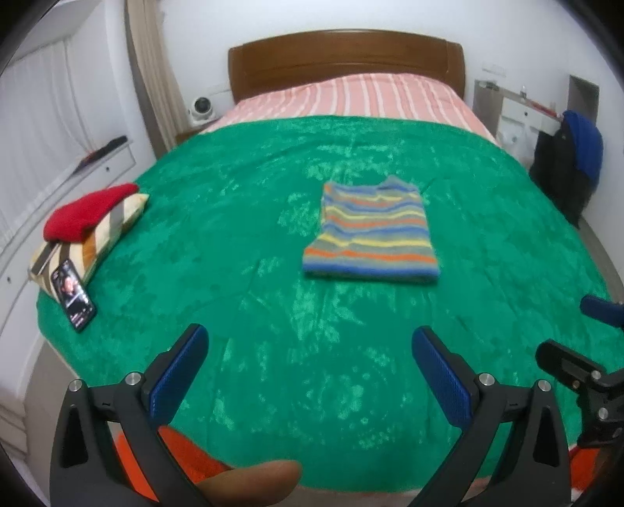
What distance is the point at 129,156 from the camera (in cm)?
152.2

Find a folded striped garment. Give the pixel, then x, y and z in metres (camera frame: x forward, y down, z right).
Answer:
(371, 233), at (0.349, -0.035, 0.090)

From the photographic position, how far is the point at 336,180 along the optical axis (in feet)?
1.679

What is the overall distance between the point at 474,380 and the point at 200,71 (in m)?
2.430

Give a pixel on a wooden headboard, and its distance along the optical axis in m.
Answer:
[343,54], 1.228 m

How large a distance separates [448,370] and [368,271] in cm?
23.5

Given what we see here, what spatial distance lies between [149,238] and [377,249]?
45.0 centimetres

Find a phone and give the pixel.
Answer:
[74, 293]

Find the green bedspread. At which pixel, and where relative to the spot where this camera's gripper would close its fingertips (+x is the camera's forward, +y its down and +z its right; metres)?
[254, 218], offset (0.307, -0.107, -0.102)

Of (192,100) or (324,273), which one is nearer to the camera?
(324,273)

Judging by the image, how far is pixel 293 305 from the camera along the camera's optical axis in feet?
0.976

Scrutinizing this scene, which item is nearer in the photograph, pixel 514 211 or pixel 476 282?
pixel 476 282

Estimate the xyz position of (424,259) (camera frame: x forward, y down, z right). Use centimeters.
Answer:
(29.8, 0.3, 15.2)

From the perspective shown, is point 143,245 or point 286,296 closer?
point 286,296

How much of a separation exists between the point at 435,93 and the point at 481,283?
1391 mm

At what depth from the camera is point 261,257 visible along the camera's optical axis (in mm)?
363

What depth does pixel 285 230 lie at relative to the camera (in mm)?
403

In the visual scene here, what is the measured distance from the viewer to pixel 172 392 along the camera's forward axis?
68mm

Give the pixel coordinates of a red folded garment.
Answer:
[85, 210]

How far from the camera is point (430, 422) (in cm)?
17.9

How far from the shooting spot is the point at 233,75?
1.448 metres

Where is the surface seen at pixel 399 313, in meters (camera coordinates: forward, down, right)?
(0.274, 0.068, 0.108)
